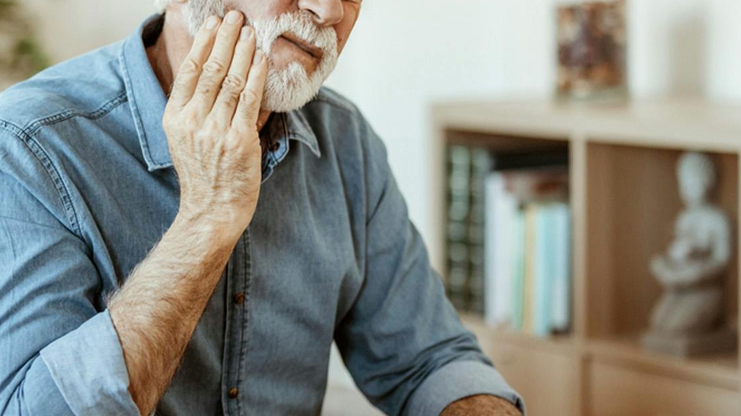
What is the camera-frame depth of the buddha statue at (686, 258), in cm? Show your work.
Edge pixels: (687, 151), (687, 356)
True span across the line of sight ~ 34.4 cm
Span in the image = 356 - 151 = 205 px
Focal length ~ 1160 px
Distance from the camera = focal length * true span / span in the image = 1160 * 34.4 / 205 = 194.7 cm
